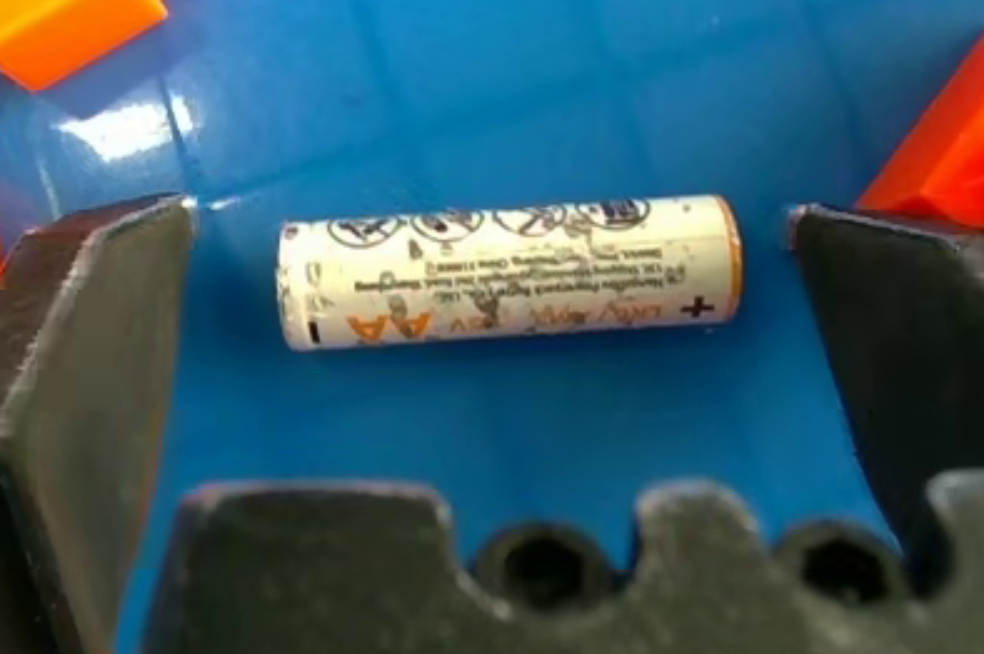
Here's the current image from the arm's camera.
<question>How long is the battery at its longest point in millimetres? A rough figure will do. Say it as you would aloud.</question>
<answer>Forty-nine millimetres.</answer>
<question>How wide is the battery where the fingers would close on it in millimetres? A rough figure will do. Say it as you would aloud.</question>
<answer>Fourteen millimetres.</answer>
